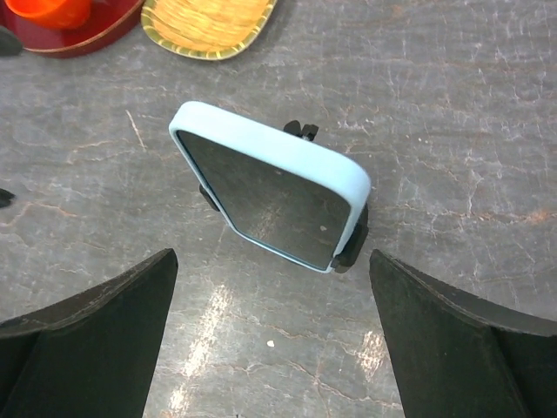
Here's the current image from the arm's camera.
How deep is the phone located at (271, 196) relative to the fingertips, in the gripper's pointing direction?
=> 14 millimeters.
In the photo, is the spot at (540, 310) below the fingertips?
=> Yes.
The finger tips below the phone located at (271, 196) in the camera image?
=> Yes.
